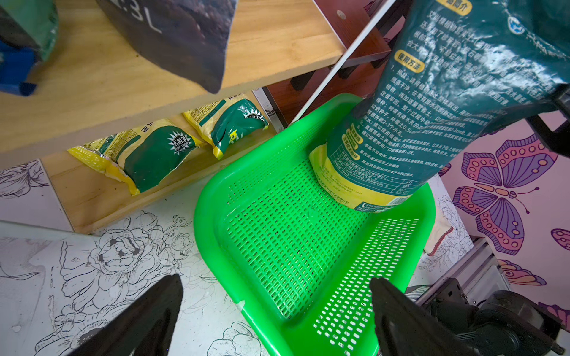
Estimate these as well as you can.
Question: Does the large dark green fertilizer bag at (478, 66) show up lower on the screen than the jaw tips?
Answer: no

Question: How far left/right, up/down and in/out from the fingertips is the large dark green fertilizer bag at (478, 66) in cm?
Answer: right by 17; up by 9; forward by 13

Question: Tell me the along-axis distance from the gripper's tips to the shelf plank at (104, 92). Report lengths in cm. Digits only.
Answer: 5

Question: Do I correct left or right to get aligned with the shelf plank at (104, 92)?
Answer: left

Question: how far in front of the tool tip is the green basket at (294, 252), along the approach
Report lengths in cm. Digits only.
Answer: 18

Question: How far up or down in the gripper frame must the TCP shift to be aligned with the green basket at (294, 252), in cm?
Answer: down by 17

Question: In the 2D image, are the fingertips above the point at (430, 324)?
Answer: yes

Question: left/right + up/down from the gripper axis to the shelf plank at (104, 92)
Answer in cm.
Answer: left by 9; up by 8

